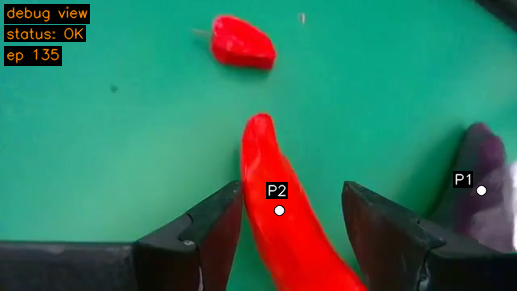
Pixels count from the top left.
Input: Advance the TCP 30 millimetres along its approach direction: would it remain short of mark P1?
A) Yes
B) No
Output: A) Yes
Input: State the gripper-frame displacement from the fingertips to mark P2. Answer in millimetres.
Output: 2 millimetres left, 8 millimetres down, 1 millimetre back
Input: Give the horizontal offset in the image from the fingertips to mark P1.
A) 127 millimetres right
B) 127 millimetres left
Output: A) 127 millimetres right
